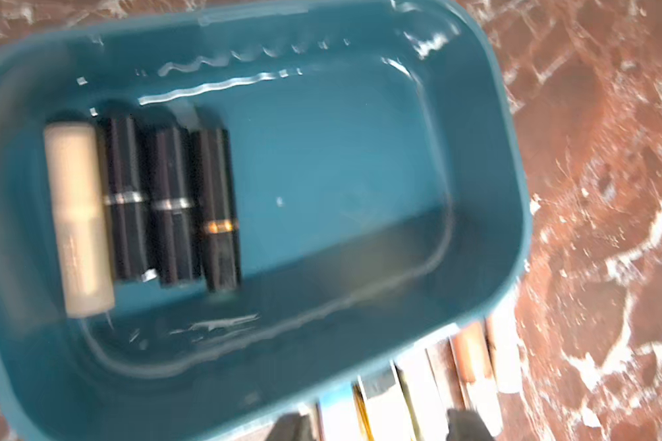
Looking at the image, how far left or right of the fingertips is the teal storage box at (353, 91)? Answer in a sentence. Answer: Laterally, the teal storage box at (353, 91) lies away from the gripper tips by 1.6 centimeters to the left.
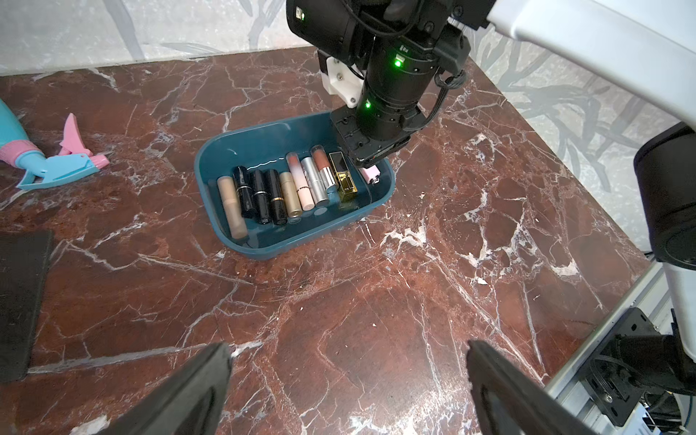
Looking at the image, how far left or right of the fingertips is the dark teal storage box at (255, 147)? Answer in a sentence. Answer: Laterally, the dark teal storage box at (255, 147) lies away from the gripper tips by 13.2 centimeters to the left.
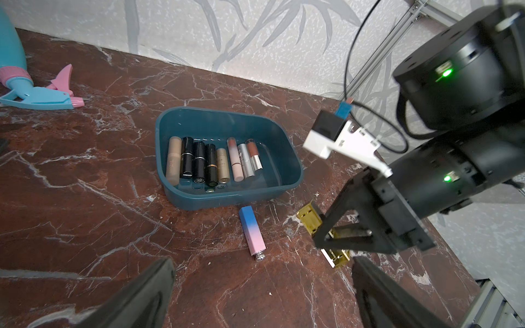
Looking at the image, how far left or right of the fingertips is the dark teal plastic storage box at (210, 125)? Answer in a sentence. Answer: Laterally, the dark teal plastic storage box at (210, 125) lies away from the gripper tips by 9.8 centimeters to the left.
